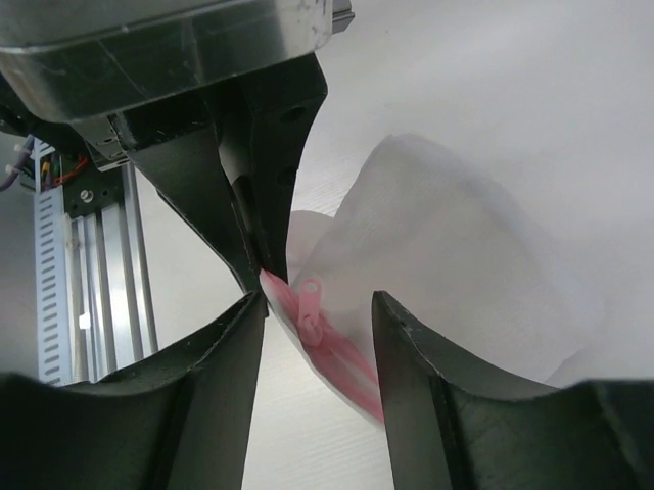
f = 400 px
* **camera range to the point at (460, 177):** 328 millimeters
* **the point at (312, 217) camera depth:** 355 millimeters
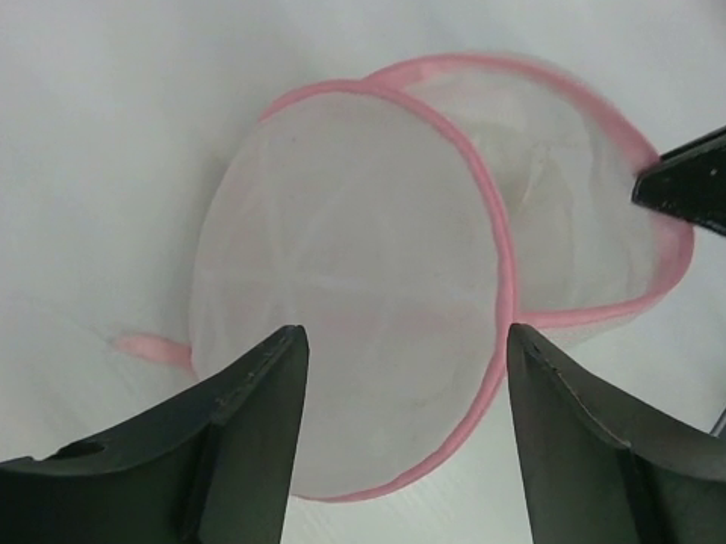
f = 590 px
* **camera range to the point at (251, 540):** 101 millimeters
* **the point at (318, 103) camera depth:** 227 millimeters
